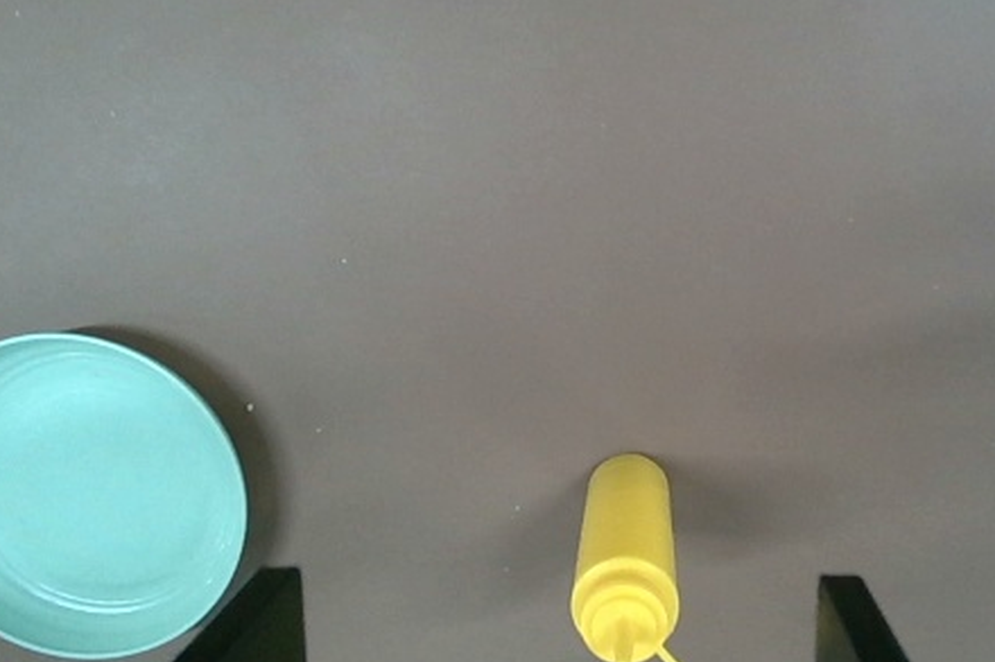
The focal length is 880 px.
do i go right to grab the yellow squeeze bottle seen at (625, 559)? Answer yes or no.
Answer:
yes
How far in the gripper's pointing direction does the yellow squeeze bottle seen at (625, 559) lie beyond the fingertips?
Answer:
Looks like 209mm.
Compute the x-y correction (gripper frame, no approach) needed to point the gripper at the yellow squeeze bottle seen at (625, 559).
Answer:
Shift 13mm right and 89mm down.
